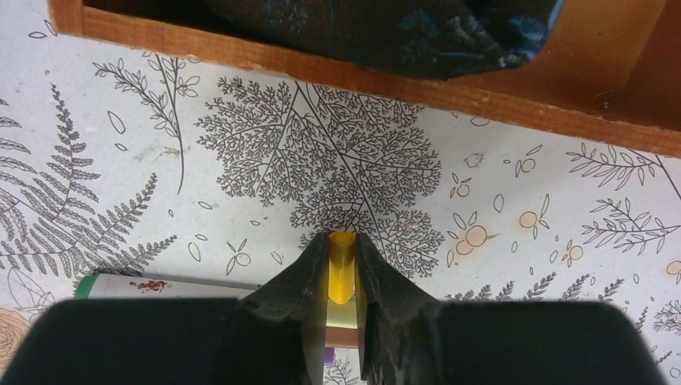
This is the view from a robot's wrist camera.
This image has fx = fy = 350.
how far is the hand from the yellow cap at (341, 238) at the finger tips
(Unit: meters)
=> The gap between the jaw tips and the yellow cap at (341, 238) is about 0.006 m.
